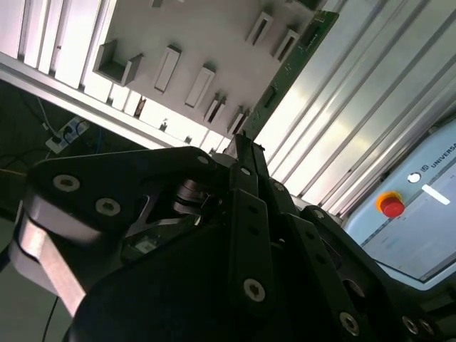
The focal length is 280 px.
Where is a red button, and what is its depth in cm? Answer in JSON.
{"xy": [392, 206], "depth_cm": 39.4}
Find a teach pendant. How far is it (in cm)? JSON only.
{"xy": [420, 221], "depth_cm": 43.3}
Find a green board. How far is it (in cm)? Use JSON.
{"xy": [288, 75], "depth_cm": 16.2}
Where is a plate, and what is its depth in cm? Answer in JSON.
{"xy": [207, 35], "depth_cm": 33.2}
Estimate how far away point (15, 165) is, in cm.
142.3
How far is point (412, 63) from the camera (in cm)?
34.7
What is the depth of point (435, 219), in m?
0.43
